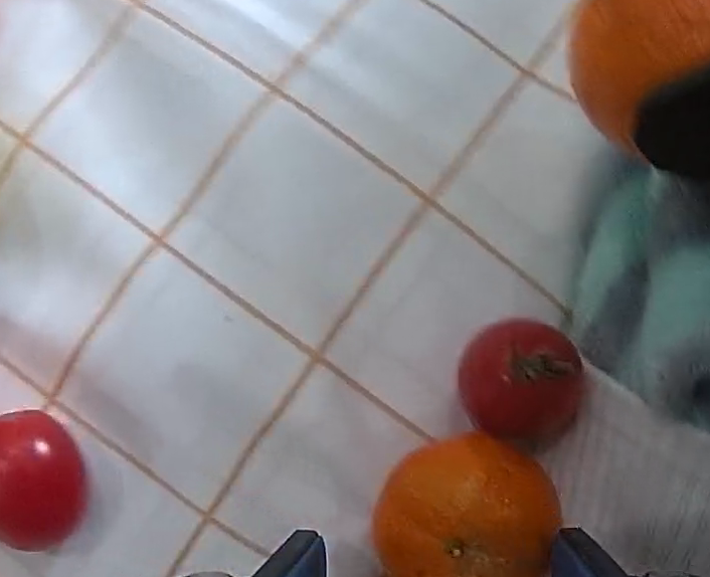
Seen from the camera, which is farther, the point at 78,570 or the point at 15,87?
the point at 15,87

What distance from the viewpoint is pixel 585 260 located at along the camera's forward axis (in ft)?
0.61

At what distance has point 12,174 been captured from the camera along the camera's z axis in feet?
0.61

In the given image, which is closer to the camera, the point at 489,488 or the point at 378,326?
the point at 489,488

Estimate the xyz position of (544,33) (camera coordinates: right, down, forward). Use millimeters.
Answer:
(52, -73, 200)

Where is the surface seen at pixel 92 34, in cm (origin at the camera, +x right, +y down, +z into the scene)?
(-7.5, -7.2, 19.4)

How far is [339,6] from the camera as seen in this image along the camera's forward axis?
7.80 inches

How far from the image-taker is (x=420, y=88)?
195 millimetres

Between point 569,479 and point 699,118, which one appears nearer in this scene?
point 699,118

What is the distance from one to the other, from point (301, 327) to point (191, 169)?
1.94 inches

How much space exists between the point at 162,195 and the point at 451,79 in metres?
0.08

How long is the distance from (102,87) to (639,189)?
14.1 centimetres

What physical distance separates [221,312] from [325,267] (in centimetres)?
2.8

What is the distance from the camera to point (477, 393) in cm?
16.5

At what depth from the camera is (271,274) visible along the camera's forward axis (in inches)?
7.27

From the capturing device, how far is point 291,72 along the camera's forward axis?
7.60 inches

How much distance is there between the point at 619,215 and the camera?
173mm
